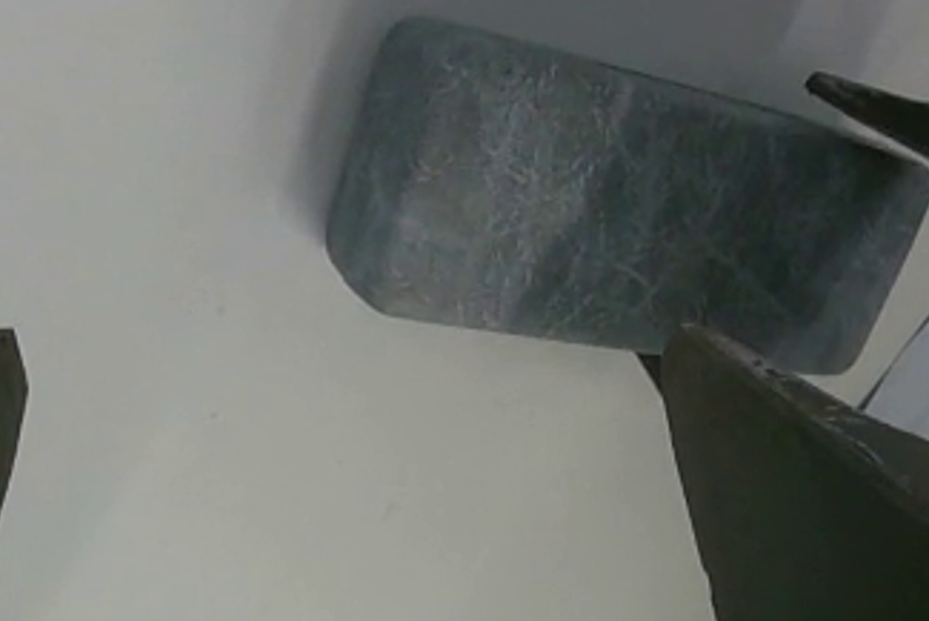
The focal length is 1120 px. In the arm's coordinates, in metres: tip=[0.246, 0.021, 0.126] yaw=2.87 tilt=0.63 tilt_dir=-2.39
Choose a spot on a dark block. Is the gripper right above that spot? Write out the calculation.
Dark block: pixel (533, 193)
Spot straight below the gripper: (159, 115)
Offset right in the picture ≈ 0.078 m
Offset up in the picture ≈ -0.019 m
Picture right, in the arm's axes = (cos(yaw), sin(yaw)) = (cos(2.87), sin(2.87)) = (-0.963, 0.268)
Picture up, in the arm's axes = (-sin(yaw), cos(yaw)) = (-0.268, -0.963)
Move = offset right × picture right + offset up × picture up = 0.078 × (-0.963, 0.268) + (-0.019) × (-0.268, -0.963) = (-0.070, 0.039) m
Target = tip + move = (0.246, 0.021) + (-0.070, 0.039) = (0.176, 0.060) m
Distance to move = √((-0.070)² + 0.039²) = 0.080 m
Lined up (within 0.02 m)? 0.080 ≥ 0.02, so no
